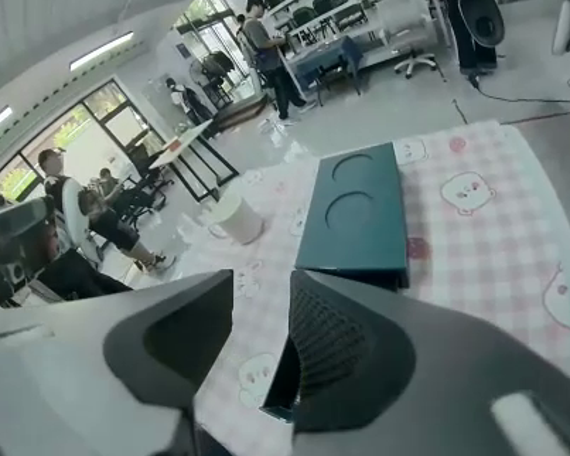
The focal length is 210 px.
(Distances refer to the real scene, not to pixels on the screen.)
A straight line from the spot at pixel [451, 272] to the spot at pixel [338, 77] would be 11.0 ft long.
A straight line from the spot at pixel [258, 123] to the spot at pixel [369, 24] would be 7.6 ft long.
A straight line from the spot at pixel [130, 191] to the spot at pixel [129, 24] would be 10.0 ft long.
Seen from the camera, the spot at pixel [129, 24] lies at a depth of 6.6 ft.
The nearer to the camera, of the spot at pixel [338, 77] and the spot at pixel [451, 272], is the spot at pixel [451, 272].
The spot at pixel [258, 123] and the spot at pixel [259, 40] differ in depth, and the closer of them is the spot at pixel [259, 40].
